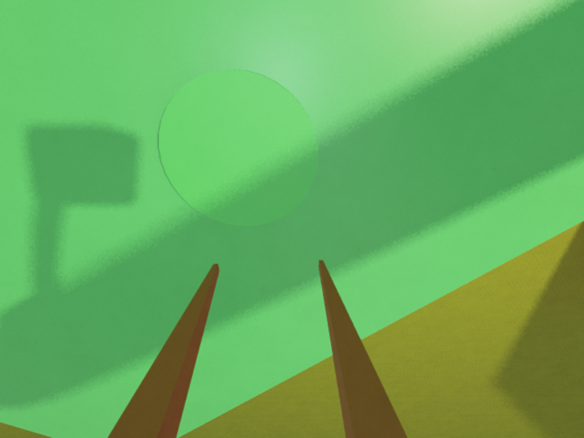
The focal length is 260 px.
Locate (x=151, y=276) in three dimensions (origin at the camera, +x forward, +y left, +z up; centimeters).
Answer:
(19.9, 10.7, -4.4)

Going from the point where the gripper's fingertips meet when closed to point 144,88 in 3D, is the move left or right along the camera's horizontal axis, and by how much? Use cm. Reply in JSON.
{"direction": "left", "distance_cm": 6.4}

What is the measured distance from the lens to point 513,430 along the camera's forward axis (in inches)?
69.44

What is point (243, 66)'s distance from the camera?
130 mm

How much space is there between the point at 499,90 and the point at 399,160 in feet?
0.192

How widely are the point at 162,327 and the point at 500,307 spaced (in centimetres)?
140.1

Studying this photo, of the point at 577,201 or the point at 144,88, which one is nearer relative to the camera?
the point at 144,88

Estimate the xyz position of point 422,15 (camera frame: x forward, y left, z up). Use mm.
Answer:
(121, -61, 94)

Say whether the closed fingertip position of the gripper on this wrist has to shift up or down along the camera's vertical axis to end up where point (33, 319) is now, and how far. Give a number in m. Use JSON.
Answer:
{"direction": "down", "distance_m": 0.061}

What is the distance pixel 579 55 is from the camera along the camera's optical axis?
0.130 metres

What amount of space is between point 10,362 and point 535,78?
464 mm

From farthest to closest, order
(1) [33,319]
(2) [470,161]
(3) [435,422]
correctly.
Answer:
(3) [435,422], (1) [33,319], (2) [470,161]

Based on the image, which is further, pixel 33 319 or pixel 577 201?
pixel 33 319

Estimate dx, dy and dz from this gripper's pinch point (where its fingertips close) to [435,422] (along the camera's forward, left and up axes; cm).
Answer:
(155.0, -94.1, -128.7)

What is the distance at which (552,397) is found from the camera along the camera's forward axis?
1.545 meters

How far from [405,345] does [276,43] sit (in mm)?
1449

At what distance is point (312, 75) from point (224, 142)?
58 millimetres

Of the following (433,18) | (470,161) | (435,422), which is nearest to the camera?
(433,18)

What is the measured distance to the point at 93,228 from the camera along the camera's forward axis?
177 millimetres

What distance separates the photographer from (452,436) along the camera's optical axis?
1.800 meters

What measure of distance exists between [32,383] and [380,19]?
43.3 centimetres

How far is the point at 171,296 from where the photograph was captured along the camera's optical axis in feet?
0.690

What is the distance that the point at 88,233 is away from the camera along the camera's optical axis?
17.9 centimetres

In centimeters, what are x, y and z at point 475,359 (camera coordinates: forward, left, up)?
(133.9, -94.2, -72.1)

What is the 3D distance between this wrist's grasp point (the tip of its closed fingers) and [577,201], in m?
0.206

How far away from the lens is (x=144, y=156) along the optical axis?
0.500ft

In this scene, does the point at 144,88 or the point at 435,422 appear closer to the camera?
the point at 144,88
